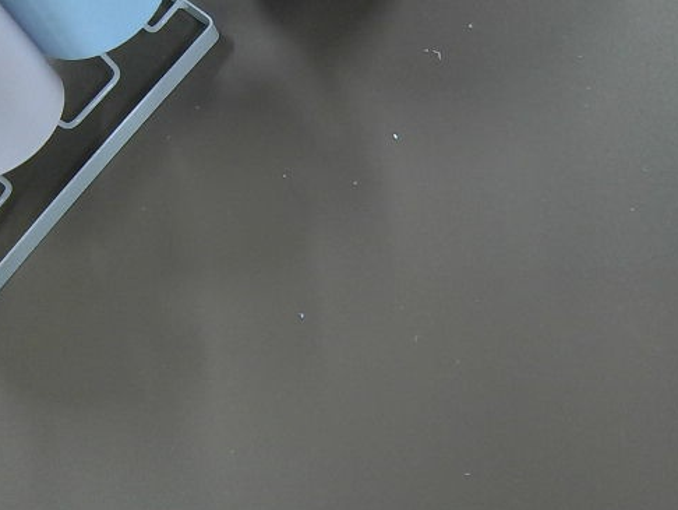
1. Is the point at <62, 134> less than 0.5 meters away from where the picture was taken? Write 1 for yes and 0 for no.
1
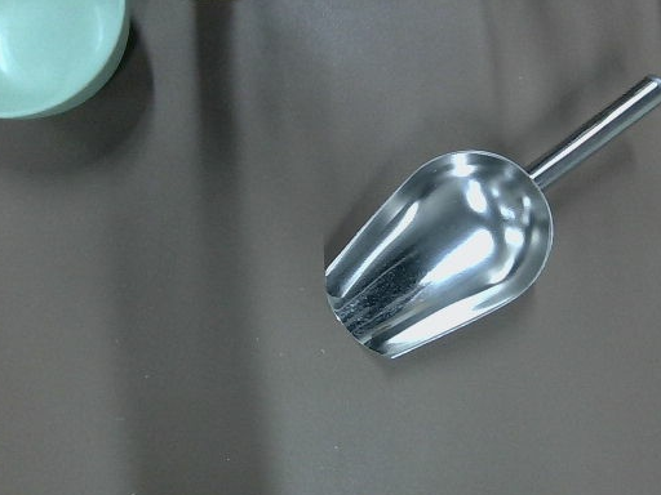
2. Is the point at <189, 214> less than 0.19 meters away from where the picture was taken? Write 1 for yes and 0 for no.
0
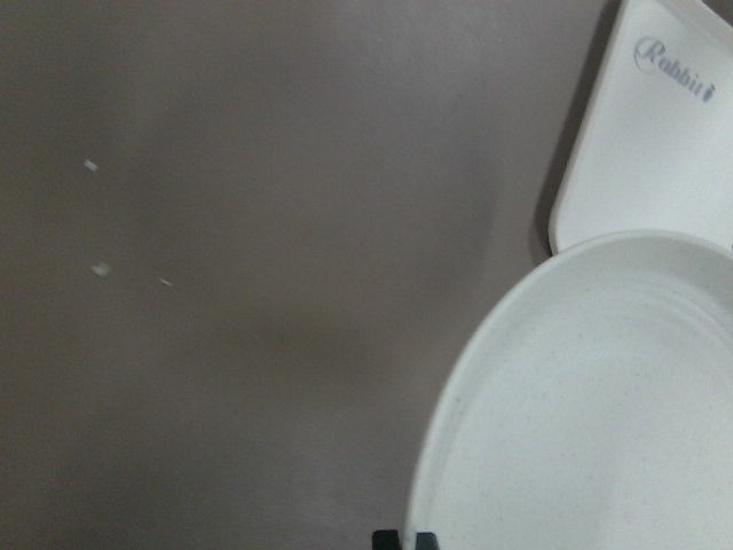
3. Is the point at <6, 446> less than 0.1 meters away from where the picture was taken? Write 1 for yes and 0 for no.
0
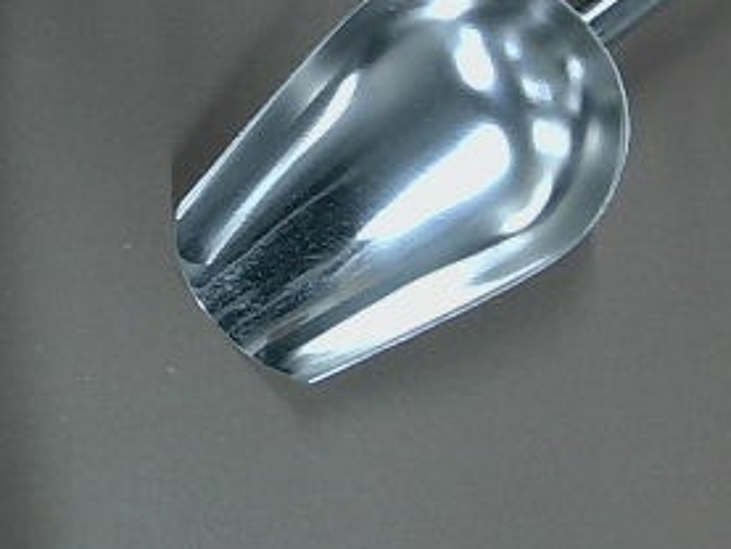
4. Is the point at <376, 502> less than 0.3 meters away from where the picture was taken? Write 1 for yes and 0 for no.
0
